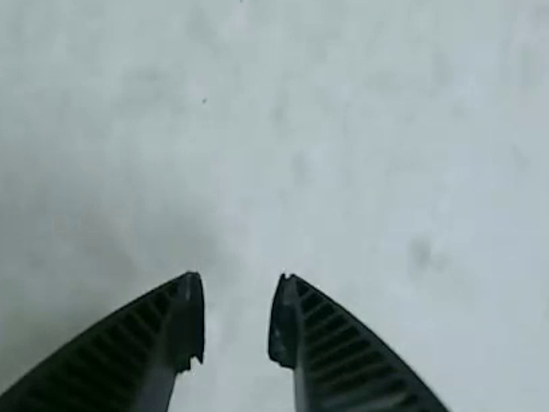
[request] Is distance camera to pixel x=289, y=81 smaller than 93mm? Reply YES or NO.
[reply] NO
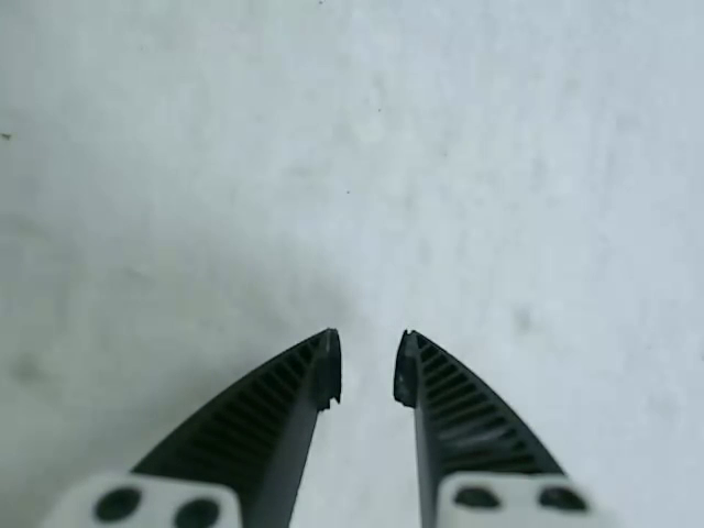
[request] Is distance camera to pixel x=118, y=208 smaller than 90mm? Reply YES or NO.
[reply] NO
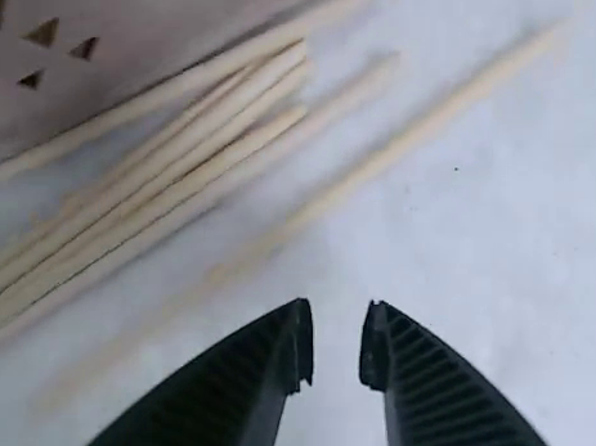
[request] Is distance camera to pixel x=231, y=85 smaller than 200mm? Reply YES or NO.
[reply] YES
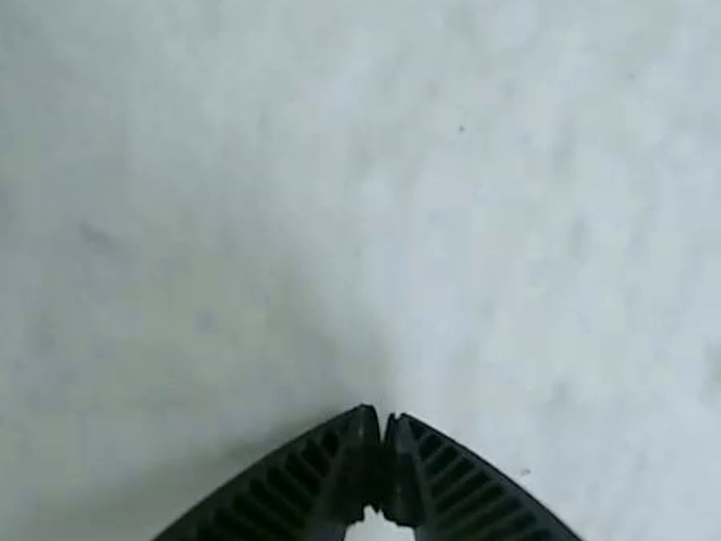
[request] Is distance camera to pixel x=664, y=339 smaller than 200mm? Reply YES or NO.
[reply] YES
